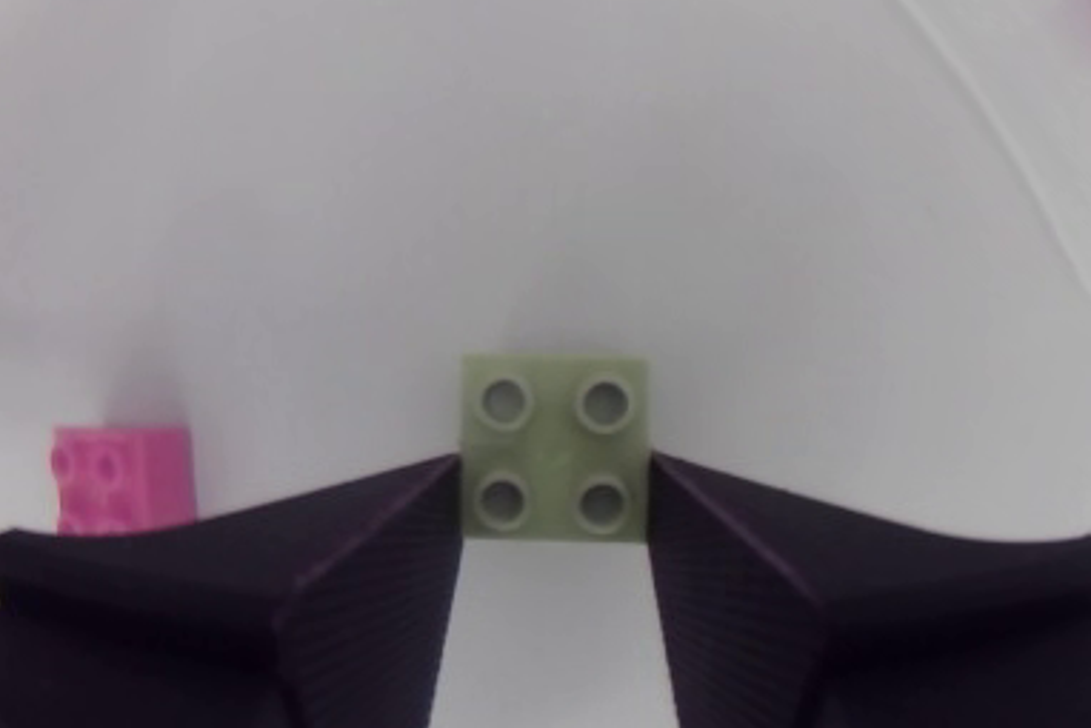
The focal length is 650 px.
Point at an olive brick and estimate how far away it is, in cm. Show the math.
Location: (558, 435)
Endpoints: (461, 448), (649, 448)
Size in pixels = 649 − 461 = 188 px
Actual size ≈ 2.9 cm
Depth = focal length × actual size / size in pixels = 650 × 2.9 / 188 = 10.0 cm
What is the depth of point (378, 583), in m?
0.06
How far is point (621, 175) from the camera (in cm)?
13.1
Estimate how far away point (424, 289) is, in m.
0.13
